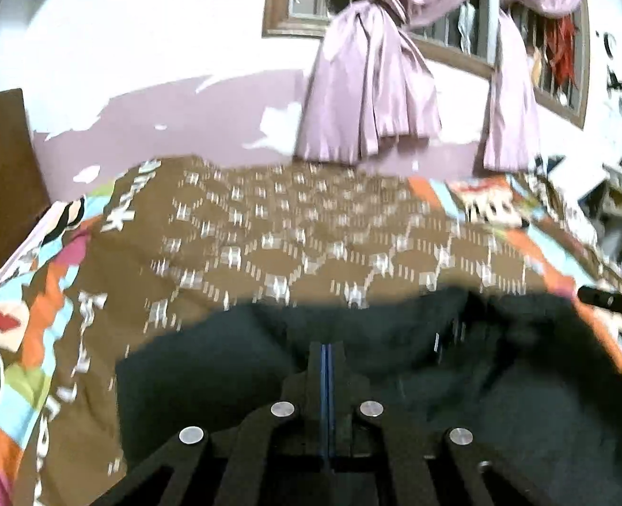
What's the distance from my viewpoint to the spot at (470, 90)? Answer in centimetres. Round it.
87 cm, roughly.
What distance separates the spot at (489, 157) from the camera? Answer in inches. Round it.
It's 38 in away.
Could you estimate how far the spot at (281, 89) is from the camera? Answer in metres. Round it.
Depth: 0.80 m.
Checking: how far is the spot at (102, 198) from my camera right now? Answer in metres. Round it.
Estimated at 0.56 m.
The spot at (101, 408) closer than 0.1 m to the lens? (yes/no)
No.
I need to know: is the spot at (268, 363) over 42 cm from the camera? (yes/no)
No.
